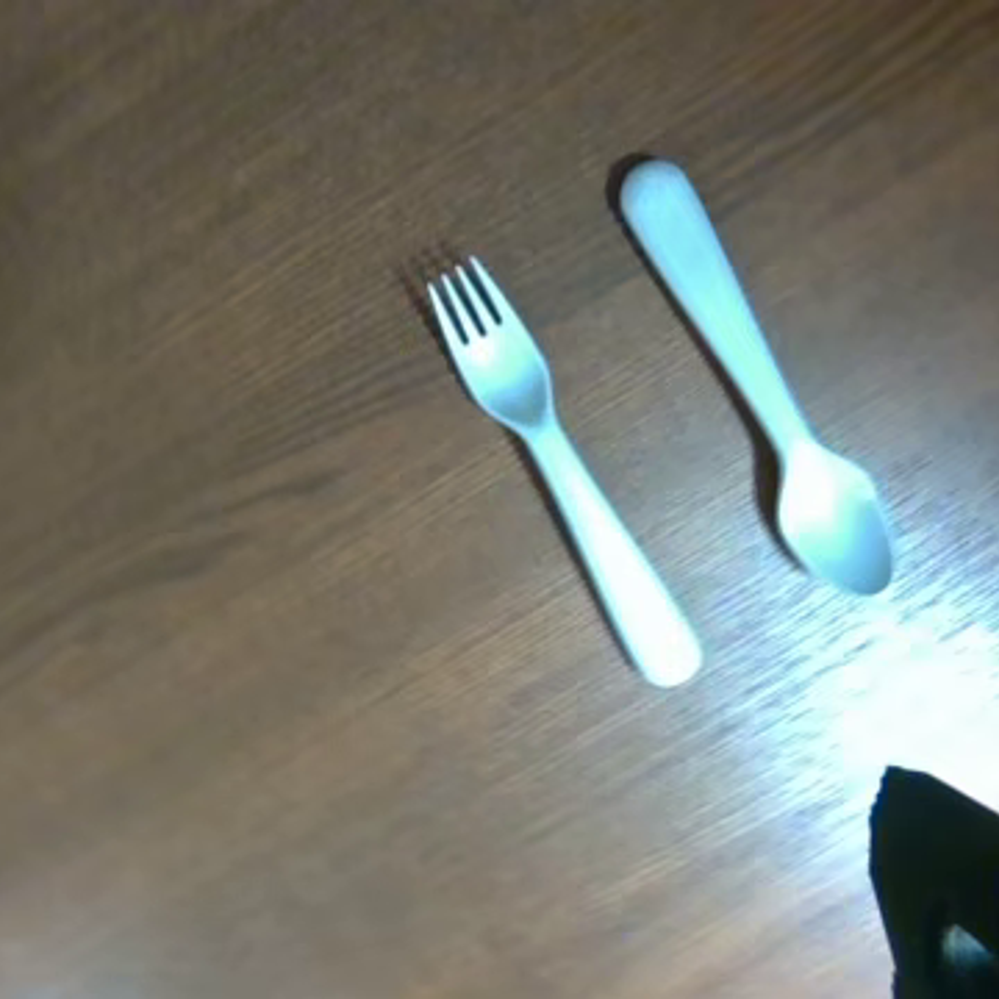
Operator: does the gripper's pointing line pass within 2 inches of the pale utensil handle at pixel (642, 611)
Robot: no
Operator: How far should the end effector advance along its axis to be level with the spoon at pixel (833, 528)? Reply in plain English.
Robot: Counting only the direction the gripper points, the spoon is ahead of the jaw tips by 7.8 inches.
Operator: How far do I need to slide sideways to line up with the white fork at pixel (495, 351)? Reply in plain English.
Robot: Seen from the wrist camera, the white fork is offset from the fingertips by 1.3 inches right.
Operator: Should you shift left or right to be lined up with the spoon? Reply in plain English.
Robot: The side of the gripper that the spoon is on is the right.
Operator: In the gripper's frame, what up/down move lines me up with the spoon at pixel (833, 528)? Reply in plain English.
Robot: In the gripper frame, the vertical correction needed to align with the spoon at pixel (833, 528) is 2.5 inches down.
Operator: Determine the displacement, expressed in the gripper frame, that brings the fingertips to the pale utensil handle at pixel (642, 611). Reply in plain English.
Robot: In gripper coordinates, the offset from the fingertips to the pale utensil handle at pixel (642, 611) is 3.3 inches right, 3.6 inches down and 7.5 inches forward.
